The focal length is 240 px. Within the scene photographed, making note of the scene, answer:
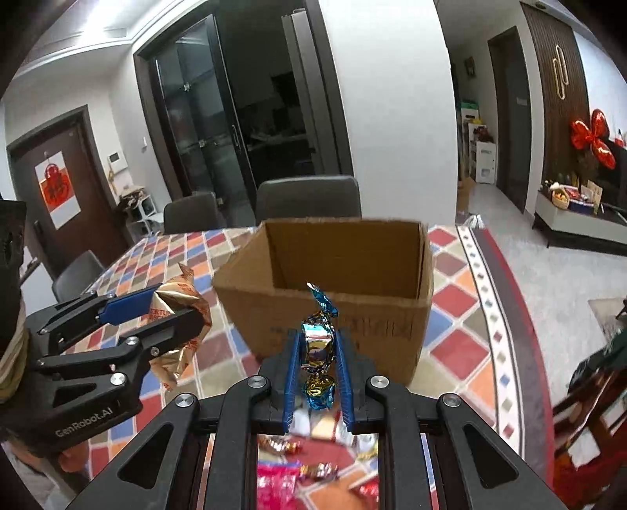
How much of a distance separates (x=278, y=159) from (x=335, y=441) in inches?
85.85

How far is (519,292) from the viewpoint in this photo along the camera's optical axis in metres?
0.32

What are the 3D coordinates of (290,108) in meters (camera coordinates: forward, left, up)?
(1.675, 0.221, 1.336)

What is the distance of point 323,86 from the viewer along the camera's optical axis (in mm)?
1070

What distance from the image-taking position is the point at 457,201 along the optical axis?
1530mm

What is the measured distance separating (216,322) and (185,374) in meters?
0.12

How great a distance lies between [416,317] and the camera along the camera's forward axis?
0.18m

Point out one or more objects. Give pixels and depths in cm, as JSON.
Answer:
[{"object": "blue foil candy", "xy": [318, 345], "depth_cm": 11.2}]

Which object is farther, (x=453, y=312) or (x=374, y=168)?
(x=374, y=168)

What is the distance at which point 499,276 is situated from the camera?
36.6 cm

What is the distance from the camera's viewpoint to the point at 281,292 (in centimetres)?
22.1

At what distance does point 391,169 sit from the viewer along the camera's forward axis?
1.20 metres

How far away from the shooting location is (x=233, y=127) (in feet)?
4.45

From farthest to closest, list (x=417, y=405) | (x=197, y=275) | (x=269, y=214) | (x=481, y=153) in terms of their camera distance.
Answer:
(x=481, y=153), (x=269, y=214), (x=197, y=275), (x=417, y=405)

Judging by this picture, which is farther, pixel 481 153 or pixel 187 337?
pixel 481 153

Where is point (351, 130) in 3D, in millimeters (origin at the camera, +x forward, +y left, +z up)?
(1126, -184, 744)

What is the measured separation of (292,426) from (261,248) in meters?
0.25

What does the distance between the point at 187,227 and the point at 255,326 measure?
865 millimetres
